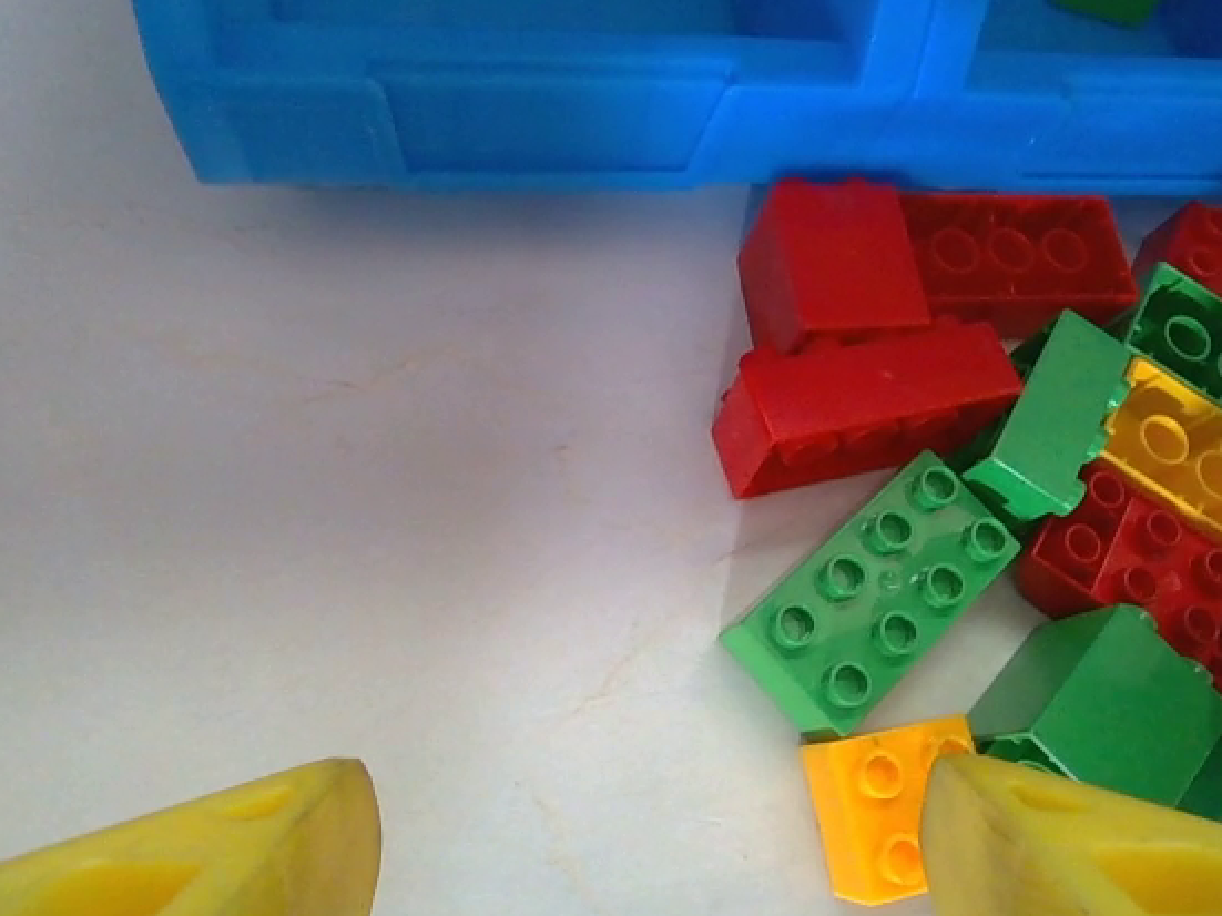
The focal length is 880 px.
What would a ruler say the green lego @ (834, 635) is, lengthwise?
Options: 3.4 cm | 6.5 cm
6.5 cm
How wide must the gripper open to fit around the green lego @ (834, 635)?
Options: 3.0 cm | 1.7 cm | 5.6 cm | 10.2 cm
3.0 cm
Need to know the nearer one: the green brick @ (1183, 324) or the blue tray.
Options: the blue tray | the green brick
the blue tray
Give the depth of the green lego @ (834, 635) relative to the camera.
Options: 9.1 cm | 36.6 cm | 18.3 cm
18.3 cm
How much distance lies between the green brick @ (1183, 324) and the blue tray @ (331, 67), point to point?
Options: 31.9 cm | 21.5 cm
21.5 cm
